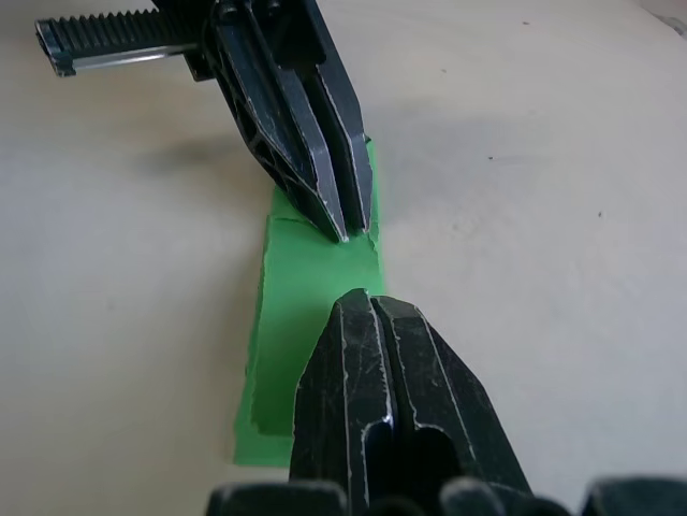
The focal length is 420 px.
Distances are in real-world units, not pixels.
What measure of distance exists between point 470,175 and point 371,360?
0.11 meters

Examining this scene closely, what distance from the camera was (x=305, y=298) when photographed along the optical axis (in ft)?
0.38

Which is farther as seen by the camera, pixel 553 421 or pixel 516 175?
pixel 516 175

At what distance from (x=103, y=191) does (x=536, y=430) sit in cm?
14.2

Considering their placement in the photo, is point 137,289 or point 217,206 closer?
point 137,289

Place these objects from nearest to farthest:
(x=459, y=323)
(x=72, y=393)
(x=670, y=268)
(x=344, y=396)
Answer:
(x=344, y=396) → (x=72, y=393) → (x=459, y=323) → (x=670, y=268)

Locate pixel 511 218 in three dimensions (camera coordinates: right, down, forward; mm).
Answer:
(58, -13, 145)

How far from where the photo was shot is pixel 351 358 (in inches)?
2.67

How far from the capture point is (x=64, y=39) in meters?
0.12

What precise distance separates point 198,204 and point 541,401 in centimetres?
11.4

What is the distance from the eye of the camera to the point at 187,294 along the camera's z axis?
0.11 metres

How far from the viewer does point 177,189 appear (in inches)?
5.34

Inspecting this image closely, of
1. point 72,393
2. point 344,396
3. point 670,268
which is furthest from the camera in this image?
point 670,268

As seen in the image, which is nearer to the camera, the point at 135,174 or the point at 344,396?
the point at 344,396

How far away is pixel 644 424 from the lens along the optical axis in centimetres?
10.7

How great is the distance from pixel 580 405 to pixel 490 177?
0.276ft

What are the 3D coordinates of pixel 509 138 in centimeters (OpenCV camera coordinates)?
(6.8, -4.8, 17.3)

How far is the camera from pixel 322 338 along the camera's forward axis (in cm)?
7.8

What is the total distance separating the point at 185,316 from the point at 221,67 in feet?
0.24

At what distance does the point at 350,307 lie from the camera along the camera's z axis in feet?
0.27

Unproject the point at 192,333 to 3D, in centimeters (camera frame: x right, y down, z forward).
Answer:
(-3.9, 2.0, 10.7)

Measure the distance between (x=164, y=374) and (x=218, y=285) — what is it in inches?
1.09

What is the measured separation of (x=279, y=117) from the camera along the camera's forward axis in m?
0.12
